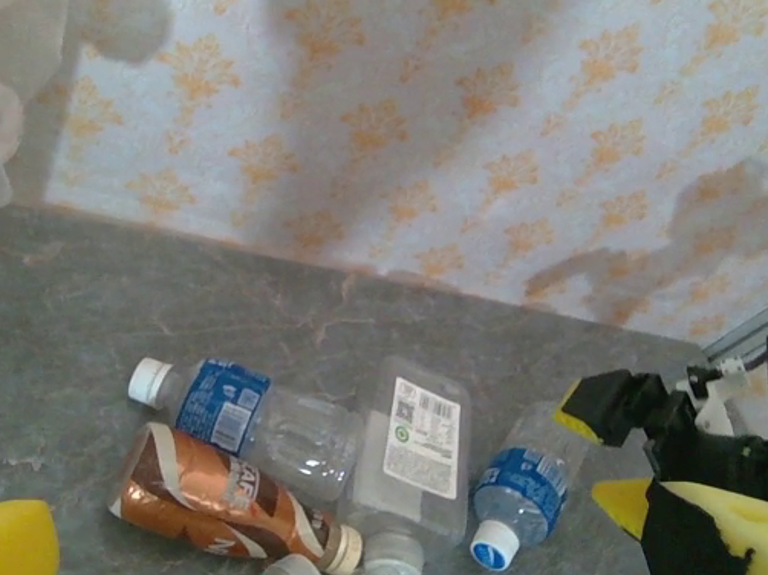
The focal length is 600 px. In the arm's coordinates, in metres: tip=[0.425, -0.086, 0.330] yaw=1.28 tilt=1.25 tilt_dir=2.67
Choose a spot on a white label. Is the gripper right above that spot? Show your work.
White label: pixel (424, 428)
Spot straight below the gripper: below the picture
Gap right in the picture ≈ 0.196 m
Gap up in the picture ≈ 0.201 m
Picture right, in the arm's axes = (cos(yaw), sin(yaw)) = (cos(1.28), sin(1.28)) = (0.287, 0.958)
Picture up, in the arm's axes = (-sin(yaw), cos(yaw)) = (-0.958, 0.287)
Move = gap right × picture right + gap up × picture up = 0.196 × (0.287, 0.958) + 0.201 × (-0.958, 0.287) = (-0.136, 0.245) m
Goal = tip + move = (0.425, -0.086) + (-0.136, 0.245) = (0.289, 0.159) m
Length of the move = √((-0.136)² + 0.245²) = 0.280 m
Lined up (within 0.02 m)? 0.280 ≥ 0.02, so no
